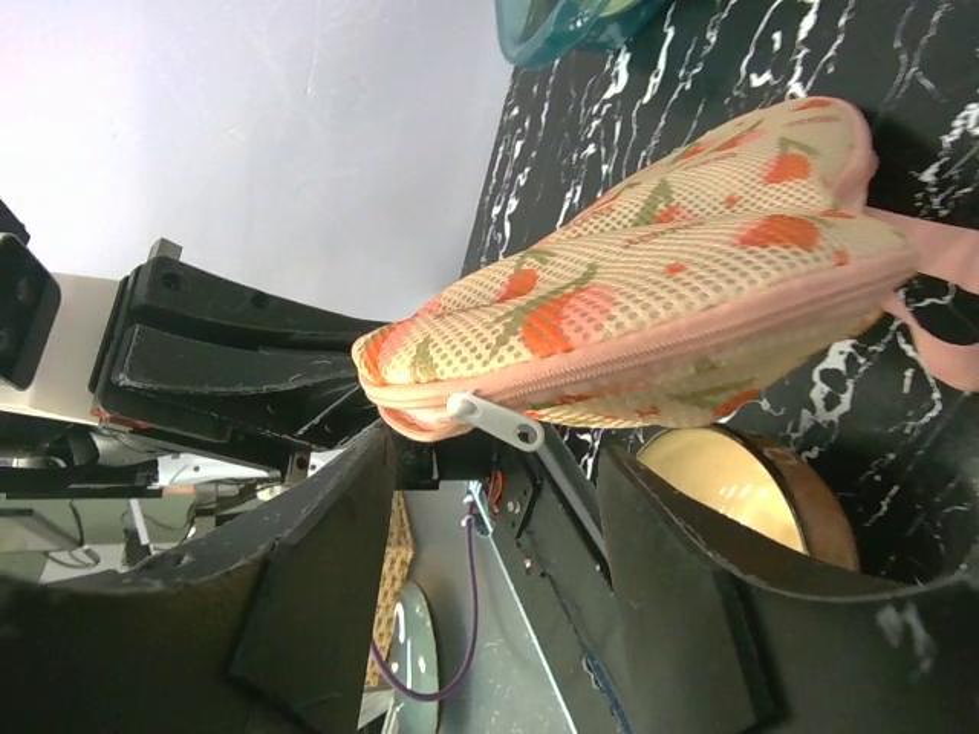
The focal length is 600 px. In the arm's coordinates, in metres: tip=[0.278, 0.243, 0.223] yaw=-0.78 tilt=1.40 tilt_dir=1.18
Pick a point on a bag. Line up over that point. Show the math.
Bag: at (670, 344)
Spot straight below the gripper: (975, 479)
Offset right in the picture ≈ 0.033 m, ignoring height (the point only appears left of the landing spot because of the viewpoint)
Offset up in the picture ≈ 0.022 m
Picture right, in the arm's axes = (cos(yaw), sin(yaw)) = (cos(-0.78), sin(-0.78)) = (0.711, -0.703)
Picture up, in the arm's axes = (-sin(yaw), cos(yaw)) = (0.703, 0.711)
Move = offset right × picture right + offset up × picture up = 0.033 × (0.711, -0.703) + 0.022 × (0.703, 0.711) = (0.039, -0.008) m
Target = tip + move = (0.278, 0.243) + (0.039, -0.008) = (0.317, 0.235) m
Distance to move = √(0.039² + (-0.008)²) = 0.040 m
Lined up before the move (within 0.02 m)? 0.040 ≥ 0.02, so no
